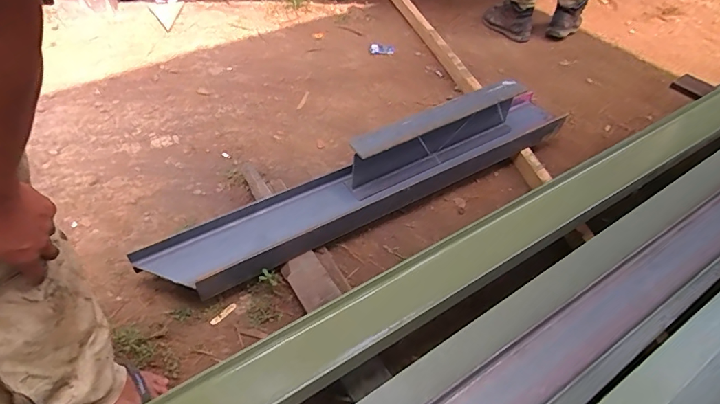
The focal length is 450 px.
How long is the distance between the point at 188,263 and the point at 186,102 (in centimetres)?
78.1

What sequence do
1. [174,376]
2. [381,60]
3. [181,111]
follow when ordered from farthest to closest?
[381,60], [181,111], [174,376]

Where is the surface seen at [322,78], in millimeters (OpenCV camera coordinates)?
(-147, -487, 1759)

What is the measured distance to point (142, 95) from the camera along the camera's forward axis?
1.566 metres

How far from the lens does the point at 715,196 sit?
3.348 feet

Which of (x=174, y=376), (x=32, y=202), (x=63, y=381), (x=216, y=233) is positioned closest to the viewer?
(x=32, y=202)

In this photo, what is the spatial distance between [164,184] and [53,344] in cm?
64.5

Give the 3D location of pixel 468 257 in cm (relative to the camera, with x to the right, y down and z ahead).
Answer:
(37.7, 19.2, 156.0)

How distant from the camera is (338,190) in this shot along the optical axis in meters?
1.154

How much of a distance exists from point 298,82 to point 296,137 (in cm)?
32.5

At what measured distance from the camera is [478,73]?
1897 millimetres

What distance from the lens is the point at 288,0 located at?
2.096 m

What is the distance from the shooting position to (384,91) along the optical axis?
1675 millimetres

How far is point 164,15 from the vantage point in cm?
195.8

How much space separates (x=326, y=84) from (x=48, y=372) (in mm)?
1307

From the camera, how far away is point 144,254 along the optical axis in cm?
98.6

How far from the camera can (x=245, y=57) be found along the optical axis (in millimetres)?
1778

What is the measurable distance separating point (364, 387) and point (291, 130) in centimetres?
91.0

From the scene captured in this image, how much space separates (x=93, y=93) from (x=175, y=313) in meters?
0.985

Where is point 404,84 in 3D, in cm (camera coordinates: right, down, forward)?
(17.2, -45.5, 173.6)

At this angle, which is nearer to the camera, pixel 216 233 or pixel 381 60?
pixel 216 233

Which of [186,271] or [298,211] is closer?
[186,271]

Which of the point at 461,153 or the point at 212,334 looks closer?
the point at 212,334
